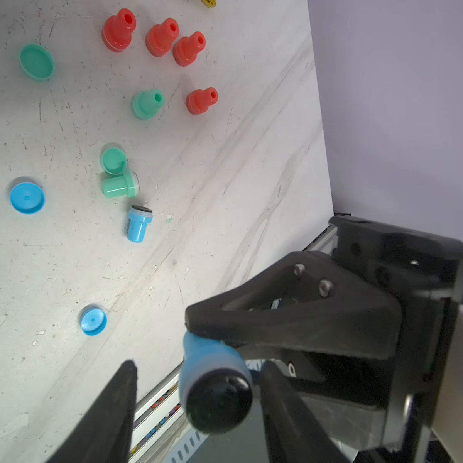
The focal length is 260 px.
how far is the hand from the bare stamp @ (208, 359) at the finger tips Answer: 7mm
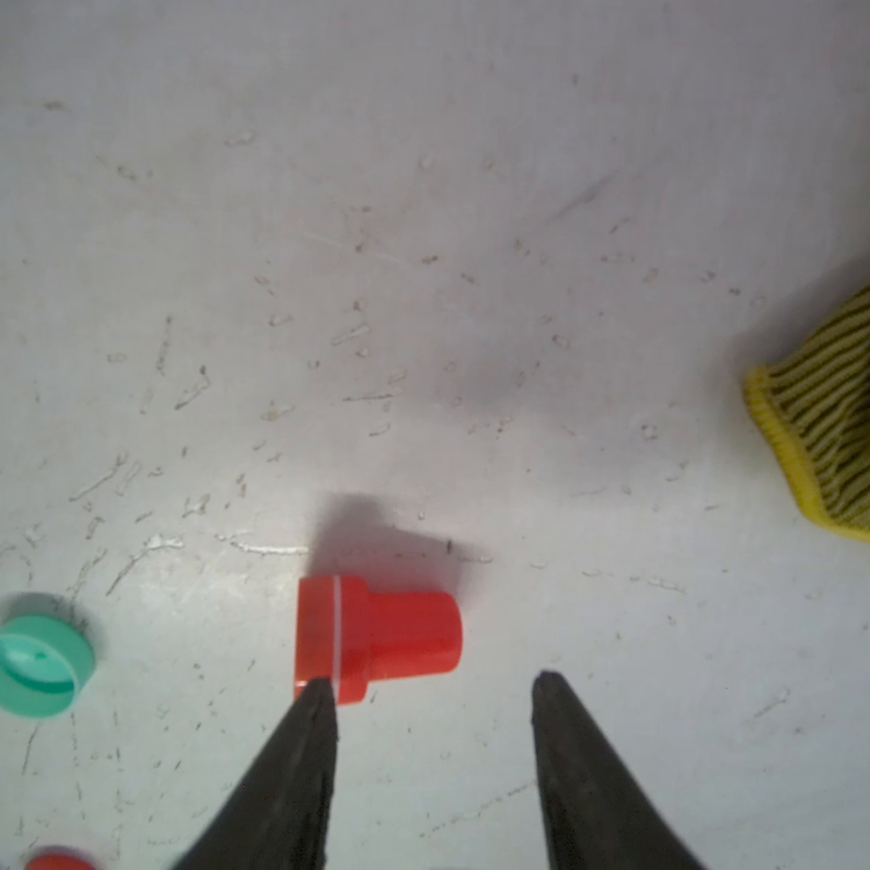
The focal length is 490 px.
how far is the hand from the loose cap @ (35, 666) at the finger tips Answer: 115mm
